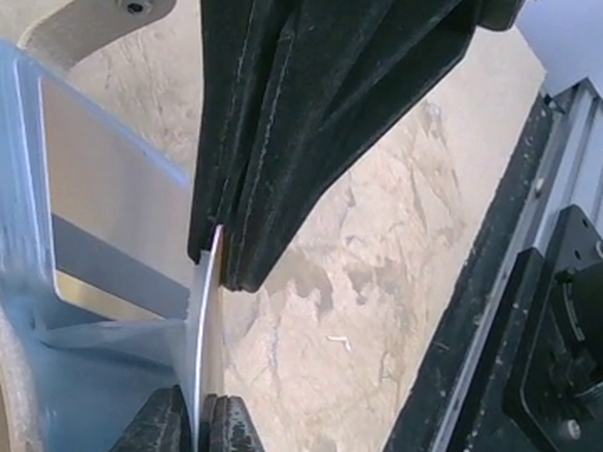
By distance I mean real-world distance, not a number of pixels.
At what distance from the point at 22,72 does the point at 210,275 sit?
60mm

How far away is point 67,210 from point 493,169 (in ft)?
1.137

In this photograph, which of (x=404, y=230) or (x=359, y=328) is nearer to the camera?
(x=359, y=328)

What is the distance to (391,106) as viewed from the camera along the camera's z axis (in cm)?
16.8

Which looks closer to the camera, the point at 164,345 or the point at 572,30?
the point at 164,345

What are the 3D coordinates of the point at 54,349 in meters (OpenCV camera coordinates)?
(-0.050, 0.025, 0.141)

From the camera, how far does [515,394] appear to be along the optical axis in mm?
344

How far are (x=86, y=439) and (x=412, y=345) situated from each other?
203mm

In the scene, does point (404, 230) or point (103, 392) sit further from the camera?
point (404, 230)

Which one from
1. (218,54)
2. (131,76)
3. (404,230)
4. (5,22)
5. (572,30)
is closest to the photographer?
(218,54)

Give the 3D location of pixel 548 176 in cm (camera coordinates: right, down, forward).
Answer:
(16.5, -3.2, 51.0)

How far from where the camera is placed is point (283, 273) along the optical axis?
10.89 inches

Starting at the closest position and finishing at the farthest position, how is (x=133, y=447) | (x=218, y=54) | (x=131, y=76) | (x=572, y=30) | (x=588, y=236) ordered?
(x=133, y=447) < (x=218, y=54) < (x=131, y=76) < (x=588, y=236) < (x=572, y=30)

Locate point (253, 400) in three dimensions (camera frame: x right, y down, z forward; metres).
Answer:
(-0.016, 0.059, 0.238)

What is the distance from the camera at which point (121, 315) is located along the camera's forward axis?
6.15 inches

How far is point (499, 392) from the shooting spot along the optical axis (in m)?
0.345

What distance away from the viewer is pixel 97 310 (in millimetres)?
151

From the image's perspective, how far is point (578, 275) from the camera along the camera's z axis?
413mm

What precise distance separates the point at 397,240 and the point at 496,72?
0.230 m

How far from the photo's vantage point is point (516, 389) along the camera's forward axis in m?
0.345

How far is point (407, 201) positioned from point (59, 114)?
0.233 meters

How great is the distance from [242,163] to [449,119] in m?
0.315

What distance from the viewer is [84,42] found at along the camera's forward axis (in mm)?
231
